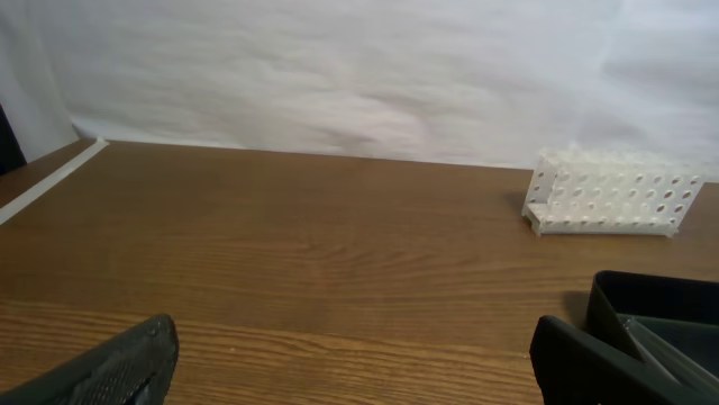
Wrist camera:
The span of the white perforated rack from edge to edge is 10 centimeters.
